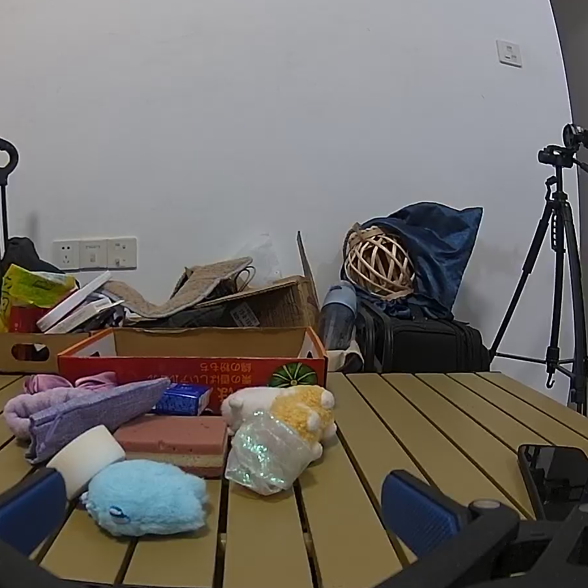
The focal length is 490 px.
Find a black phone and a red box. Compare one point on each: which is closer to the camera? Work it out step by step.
Black phone: at (562, 481), depth ≈ 33.1 cm
Red box: at (207, 360), depth ≈ 56.1 cm
Compare the depths: 33.1 < 56.1
Closer: black phone
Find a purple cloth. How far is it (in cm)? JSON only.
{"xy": [51, 428], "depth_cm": 38.8}
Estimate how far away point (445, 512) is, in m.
0.096
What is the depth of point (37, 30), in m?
1.202
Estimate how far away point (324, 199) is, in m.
1.272
